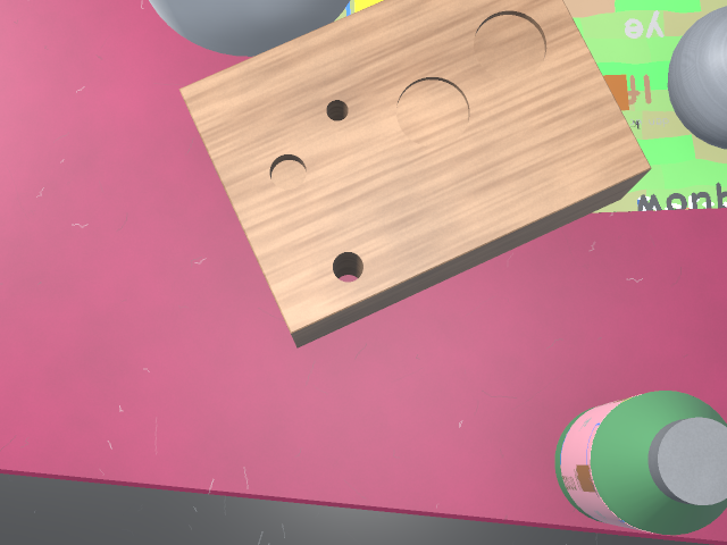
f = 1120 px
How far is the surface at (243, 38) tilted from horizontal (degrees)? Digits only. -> 86
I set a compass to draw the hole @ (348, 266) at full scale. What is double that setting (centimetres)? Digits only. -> 1.3
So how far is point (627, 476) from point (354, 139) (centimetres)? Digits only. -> 18.1
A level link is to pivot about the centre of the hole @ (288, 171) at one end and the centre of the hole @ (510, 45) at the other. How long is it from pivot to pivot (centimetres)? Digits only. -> 11.3
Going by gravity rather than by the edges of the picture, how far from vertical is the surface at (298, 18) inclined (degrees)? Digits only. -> 4
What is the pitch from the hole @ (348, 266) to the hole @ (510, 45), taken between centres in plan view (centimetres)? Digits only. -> 12.2
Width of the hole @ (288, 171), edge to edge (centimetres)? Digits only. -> 1.6
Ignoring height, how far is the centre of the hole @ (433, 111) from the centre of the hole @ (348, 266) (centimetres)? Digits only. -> 7.8
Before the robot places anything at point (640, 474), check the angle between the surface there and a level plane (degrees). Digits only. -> 61
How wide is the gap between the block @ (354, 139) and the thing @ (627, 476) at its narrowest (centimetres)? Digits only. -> 8.3
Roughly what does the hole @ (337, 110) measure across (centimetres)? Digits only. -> 1.0
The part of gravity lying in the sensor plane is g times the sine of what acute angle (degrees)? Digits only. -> 10
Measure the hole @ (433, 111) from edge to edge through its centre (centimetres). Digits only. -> 3.2
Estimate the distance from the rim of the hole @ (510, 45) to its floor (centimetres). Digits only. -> 0.4
